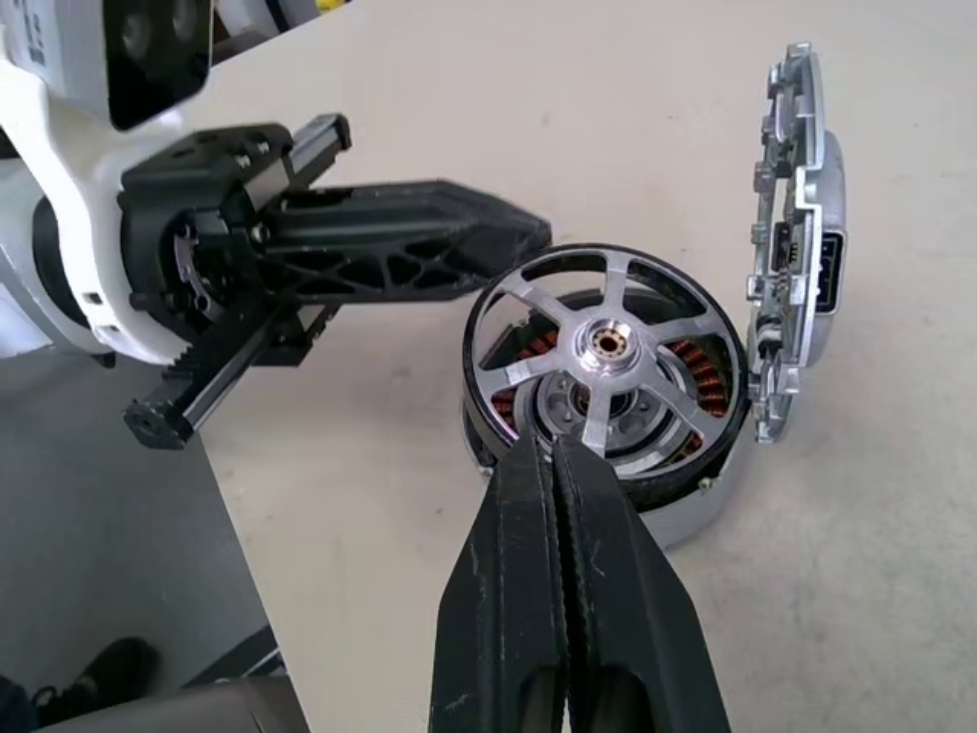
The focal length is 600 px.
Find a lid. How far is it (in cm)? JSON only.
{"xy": [799, 271], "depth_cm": 11.0}
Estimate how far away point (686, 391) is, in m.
0.166
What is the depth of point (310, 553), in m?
0.201
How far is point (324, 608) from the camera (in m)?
0.186
